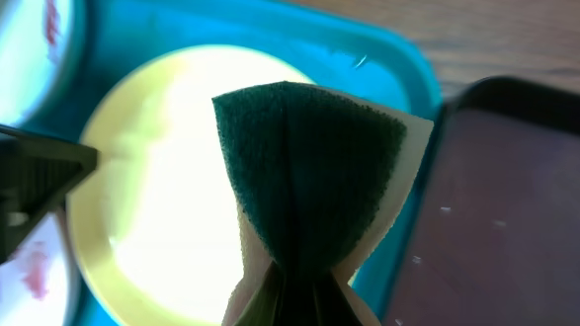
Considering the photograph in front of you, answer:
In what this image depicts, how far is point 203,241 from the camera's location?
0.21 meters

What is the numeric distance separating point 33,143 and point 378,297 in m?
0.20

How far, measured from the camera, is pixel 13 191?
14.9 cm

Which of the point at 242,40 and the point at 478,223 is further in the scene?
the point at 242,40

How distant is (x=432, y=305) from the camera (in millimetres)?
183

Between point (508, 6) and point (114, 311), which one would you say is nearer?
point (508, 6)

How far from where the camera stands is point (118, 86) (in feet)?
0.72

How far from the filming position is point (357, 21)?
7.61 inches

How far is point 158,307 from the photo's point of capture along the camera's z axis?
0.692 feet

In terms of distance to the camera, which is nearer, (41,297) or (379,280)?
(379,280)

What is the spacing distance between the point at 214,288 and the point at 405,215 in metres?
0.12

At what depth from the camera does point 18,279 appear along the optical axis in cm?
22.0

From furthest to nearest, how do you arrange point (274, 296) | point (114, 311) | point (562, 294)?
point (114, 311), point (562, 294), point (274, 296)

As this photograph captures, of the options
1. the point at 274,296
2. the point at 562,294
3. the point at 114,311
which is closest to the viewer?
the point at 274,296

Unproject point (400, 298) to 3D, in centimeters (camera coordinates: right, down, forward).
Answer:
(6.5, 7.9, 18.6)

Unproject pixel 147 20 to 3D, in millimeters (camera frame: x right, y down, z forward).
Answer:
(-96, -97, 216)

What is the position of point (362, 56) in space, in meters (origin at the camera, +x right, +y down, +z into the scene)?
(0.043, -0.063, 0.188)

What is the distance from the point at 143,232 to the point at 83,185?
51mm

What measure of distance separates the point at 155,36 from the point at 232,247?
14.9 centimetres

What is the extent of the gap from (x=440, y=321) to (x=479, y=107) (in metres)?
0.12

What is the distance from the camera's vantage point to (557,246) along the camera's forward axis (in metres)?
0.17

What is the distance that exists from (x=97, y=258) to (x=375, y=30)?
22.5 centimetres

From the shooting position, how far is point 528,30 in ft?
0.58
